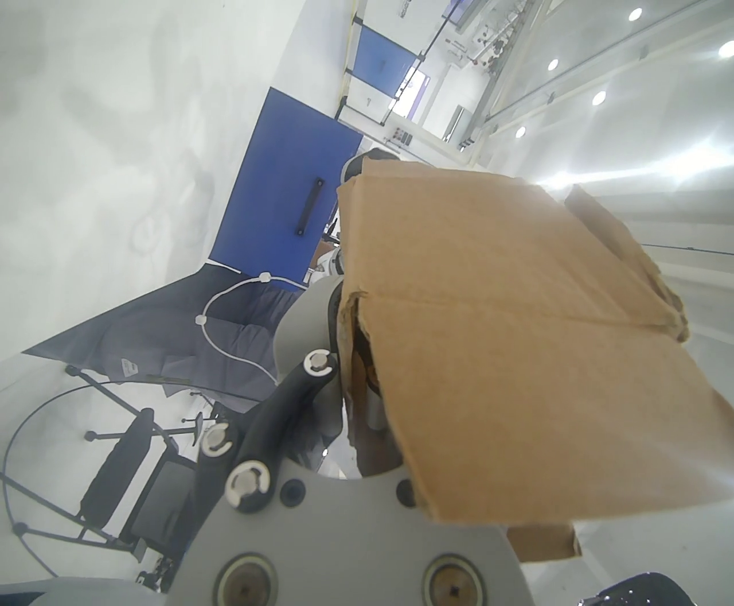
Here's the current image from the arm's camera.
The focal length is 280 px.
the spot at (497, 378) range from camera - 7 centimeters
camera depth of the spot at (475, 385) - 7 centimeters
the spot at (464, 118) → the spot at (475, 385) length - 807 centimeters
further back: the spot at (604, 227) or the spot at (388, 360) - The spot at (604, 227)
sensor-to-spot at (547, 37) distance - 444 centimeters
